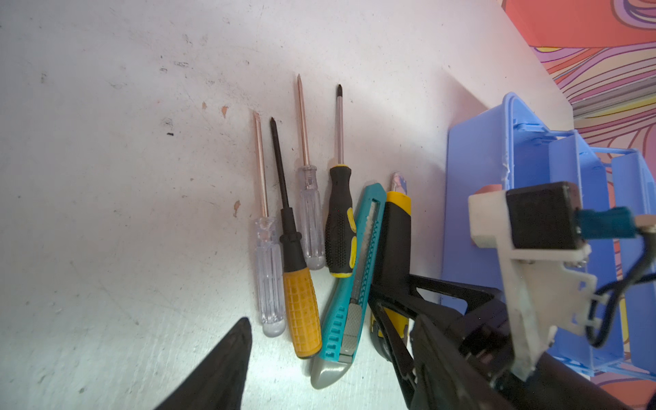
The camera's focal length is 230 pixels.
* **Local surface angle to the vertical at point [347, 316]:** 80 degrees
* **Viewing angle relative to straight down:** 31 degrees
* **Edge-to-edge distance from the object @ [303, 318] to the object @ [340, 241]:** 1.9 centimetres
